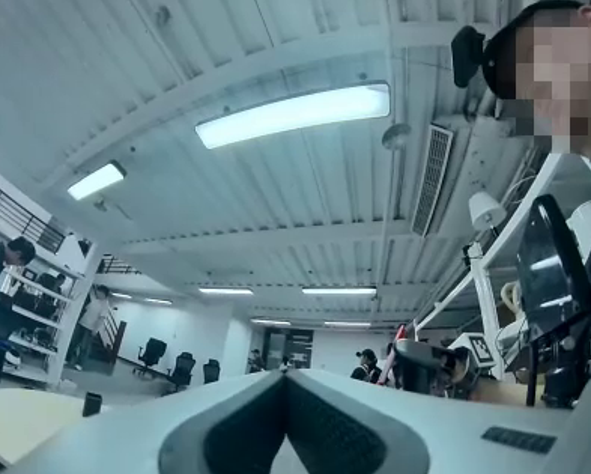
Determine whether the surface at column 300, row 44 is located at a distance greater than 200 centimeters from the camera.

no

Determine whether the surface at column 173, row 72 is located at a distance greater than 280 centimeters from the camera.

no

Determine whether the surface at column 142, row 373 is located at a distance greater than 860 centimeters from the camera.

no

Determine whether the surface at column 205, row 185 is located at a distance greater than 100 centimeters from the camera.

yes

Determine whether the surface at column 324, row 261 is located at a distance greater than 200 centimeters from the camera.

yes

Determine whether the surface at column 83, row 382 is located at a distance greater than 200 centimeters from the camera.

yes

